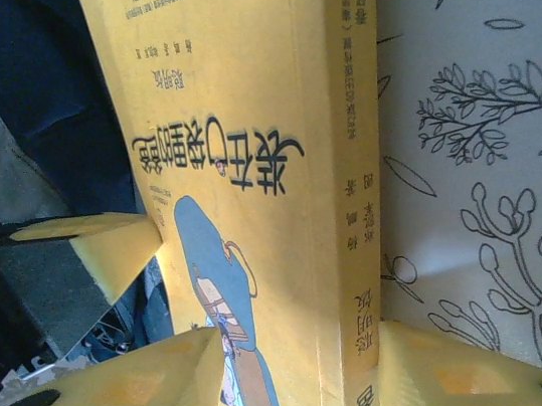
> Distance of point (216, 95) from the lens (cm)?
The camera is 10.3 centimeters from point (216, 95).
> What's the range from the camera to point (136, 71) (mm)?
I'd estimate 146 millimeters.
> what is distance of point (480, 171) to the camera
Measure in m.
Estimated at 0.067 meters.
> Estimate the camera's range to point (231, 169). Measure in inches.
Roughly 4.3 inches from the viewpoint.
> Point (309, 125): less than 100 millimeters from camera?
Yes.
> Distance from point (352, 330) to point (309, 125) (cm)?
roughly 4.8 centimeters
